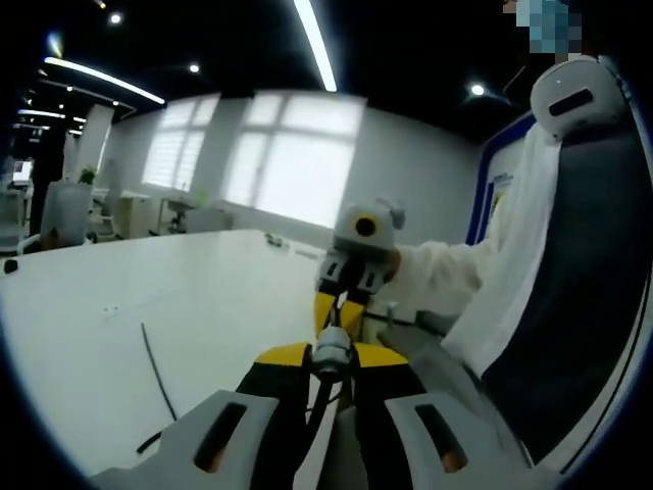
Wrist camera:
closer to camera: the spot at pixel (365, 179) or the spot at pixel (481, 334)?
The spot at pixel (481, 334)

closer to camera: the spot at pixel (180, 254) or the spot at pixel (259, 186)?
The spot at pixel (180, 254)

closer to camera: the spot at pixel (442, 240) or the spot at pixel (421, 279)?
The spot at pixel (421, 279)

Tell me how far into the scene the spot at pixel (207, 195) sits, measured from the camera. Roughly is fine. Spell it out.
Two hundred sixty-four centimetres

